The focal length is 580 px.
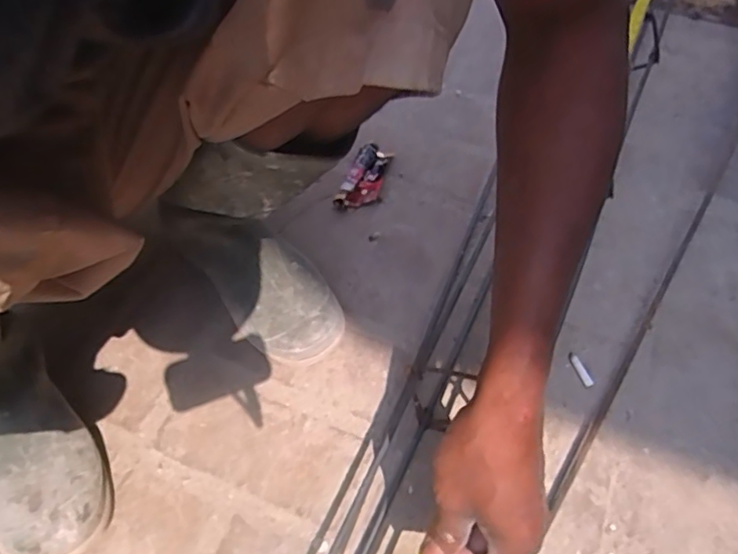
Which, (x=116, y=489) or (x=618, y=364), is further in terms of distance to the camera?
(x=618, y=364)

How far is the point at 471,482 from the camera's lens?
0.351m

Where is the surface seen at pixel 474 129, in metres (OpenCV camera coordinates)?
(0.143, -0.202, 0.802)

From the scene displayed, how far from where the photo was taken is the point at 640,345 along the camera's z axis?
616 mm

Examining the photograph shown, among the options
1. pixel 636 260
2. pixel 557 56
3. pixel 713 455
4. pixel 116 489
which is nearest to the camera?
pixel 557 56

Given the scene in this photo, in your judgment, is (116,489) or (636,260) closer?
(116,489)

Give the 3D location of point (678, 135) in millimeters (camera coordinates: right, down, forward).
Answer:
(426, -196, 822)

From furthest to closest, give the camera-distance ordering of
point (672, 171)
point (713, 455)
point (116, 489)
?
point (672, 171)
point (713, 455)
point (116, 489)

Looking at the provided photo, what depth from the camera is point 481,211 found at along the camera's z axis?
2.346 feet

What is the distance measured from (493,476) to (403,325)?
0.937 feet

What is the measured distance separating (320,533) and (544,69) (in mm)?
398

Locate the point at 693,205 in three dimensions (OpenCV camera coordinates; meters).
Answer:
(0.390, -0.087, 0.719)

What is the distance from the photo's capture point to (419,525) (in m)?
0.506

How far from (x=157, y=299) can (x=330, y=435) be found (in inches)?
9.57

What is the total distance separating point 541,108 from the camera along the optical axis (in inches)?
13.52

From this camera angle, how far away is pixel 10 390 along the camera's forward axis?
461 mm

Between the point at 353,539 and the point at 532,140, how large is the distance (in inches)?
13.98

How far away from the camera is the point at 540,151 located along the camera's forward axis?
1.138 ft

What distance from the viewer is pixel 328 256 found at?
66.4 centimetres

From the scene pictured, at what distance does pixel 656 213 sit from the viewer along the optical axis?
2.386 ft

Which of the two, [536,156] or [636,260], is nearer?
[536,156]

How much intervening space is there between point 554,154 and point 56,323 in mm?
494

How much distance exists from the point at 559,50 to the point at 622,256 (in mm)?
409
